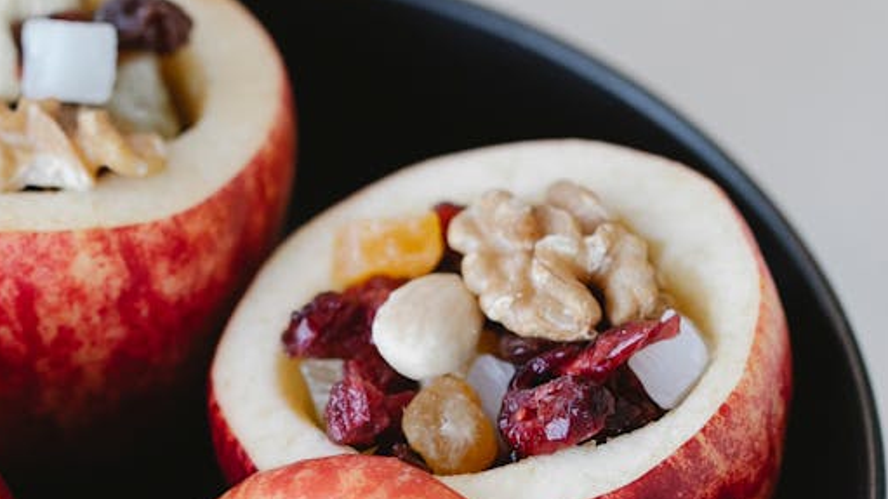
- For my lab report, what is the width of the dried cranberry at x=337, y=319 (mm)?
- 9 mm
- Say the depth of the hollowed out apple at x=583, y=492.
A. 3569 mm B. 1640 mm C. 753 mm D. 346 mm
- D. 346 mm
- Guess the length of the dried cranberry at x=337, y=319.
A. 36 mm B. 18 mm
- B. 18 mm
